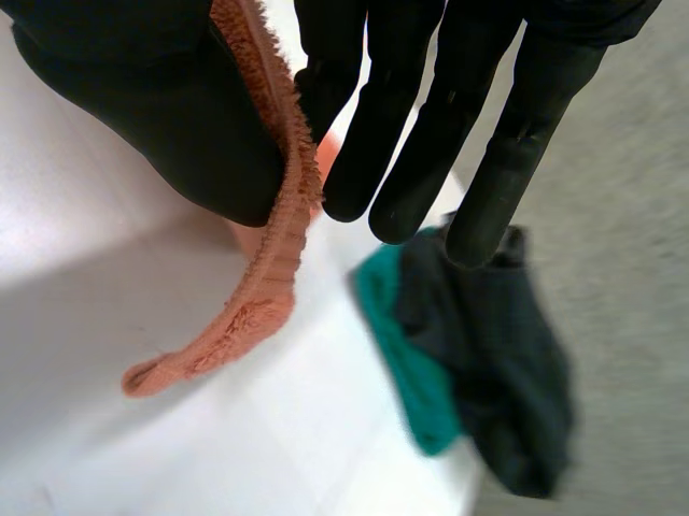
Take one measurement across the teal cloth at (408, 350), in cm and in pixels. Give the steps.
Physical span ≈ 16.9 cm
Opposite edges: (372, 256), (445, 447)
Span in the image = √((445 - 372)² + (447 - 256)²) = 204 px
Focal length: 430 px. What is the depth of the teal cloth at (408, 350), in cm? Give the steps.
Depth = focal length · physical span / span in the image = 430 · 16.9 / 204 = 35.6 cm
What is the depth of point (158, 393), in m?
0.231
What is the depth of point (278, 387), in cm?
28.6
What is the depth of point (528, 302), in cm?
28.3
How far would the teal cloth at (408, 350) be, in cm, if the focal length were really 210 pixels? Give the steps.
Depth = focal length · physical span / span in the image = 210 · 16.9 / 204 = 17.4 cm
